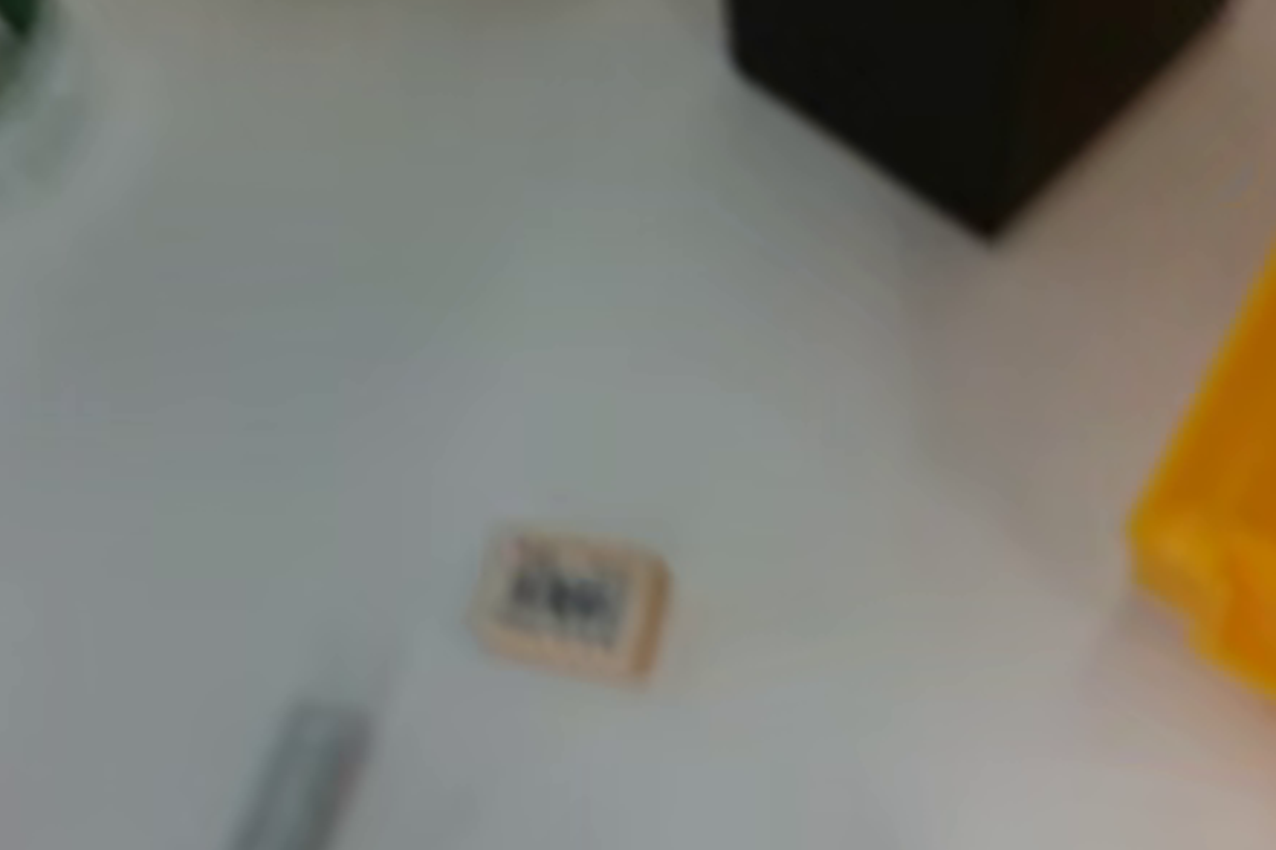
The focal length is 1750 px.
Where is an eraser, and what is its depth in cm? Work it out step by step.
Location: (577, 599)
Edge pixels: (479, 585), (664, 620)
Size in pixels = sqrt((664 - 479)^2 + (620 - 585)^2) = 188 px
Physical size ≈ 3.5 cm
Depth = focal length * physical size / size in pixels = 1750 * 3.5 / 188 = 32.6 cm
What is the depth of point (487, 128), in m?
0.375
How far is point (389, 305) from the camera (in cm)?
36.1
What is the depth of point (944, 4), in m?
0.285
